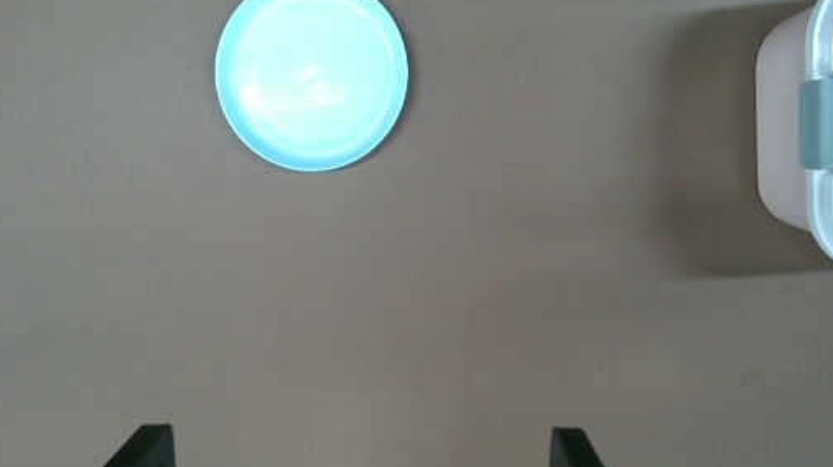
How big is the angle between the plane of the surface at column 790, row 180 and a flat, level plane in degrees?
82
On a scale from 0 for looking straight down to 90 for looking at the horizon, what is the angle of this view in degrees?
9
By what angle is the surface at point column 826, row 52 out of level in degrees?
29
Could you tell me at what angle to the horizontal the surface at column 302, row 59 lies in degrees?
1
